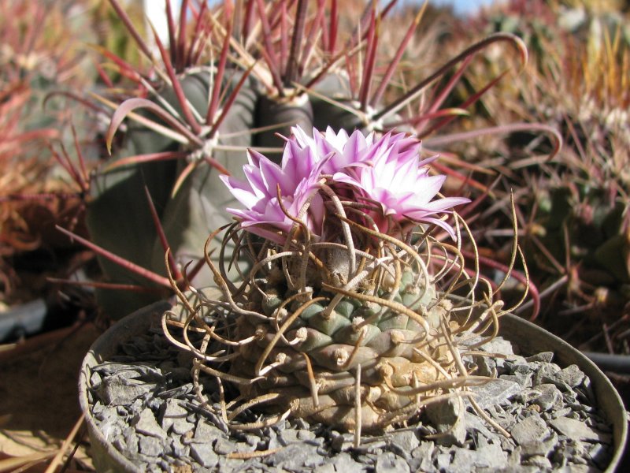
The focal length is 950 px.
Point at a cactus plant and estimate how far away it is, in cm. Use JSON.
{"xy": [337, 288], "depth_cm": 18.1}
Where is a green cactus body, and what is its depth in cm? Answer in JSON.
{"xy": [335, 340], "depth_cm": 18.5}
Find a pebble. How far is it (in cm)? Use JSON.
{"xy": [578, 430], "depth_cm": 19.1}
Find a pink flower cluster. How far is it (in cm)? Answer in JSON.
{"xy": [335, 167], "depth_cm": 19.0}
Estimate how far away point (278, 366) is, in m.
0.187
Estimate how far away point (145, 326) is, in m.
0.233
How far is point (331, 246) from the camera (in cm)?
18.8
